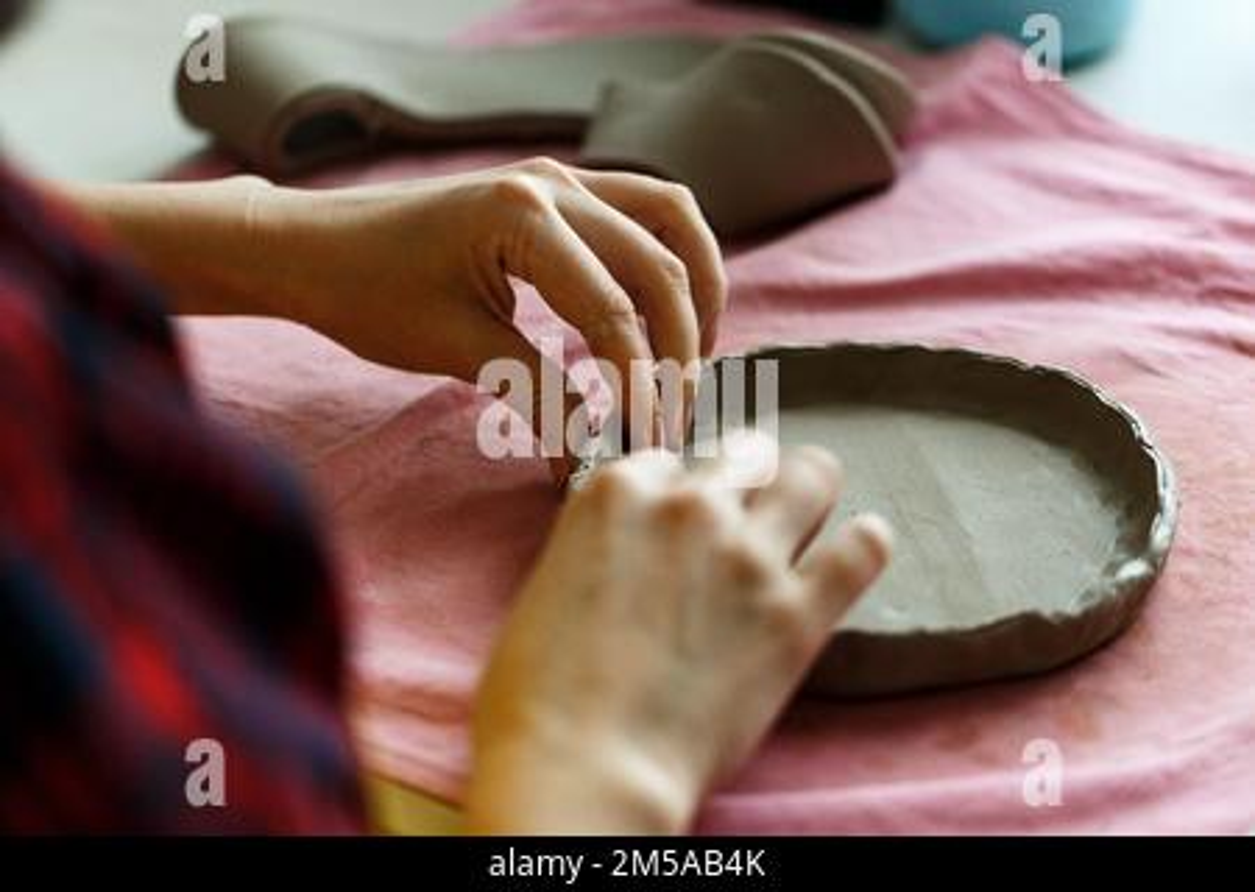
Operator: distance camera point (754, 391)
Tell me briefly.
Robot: 34.9 in or so.
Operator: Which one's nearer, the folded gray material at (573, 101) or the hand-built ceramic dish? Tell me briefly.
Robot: That's the hand-built ceramic dish.
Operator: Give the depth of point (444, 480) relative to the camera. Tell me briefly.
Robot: The depth is 34.9 in.
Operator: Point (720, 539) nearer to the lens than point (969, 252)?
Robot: Yes.
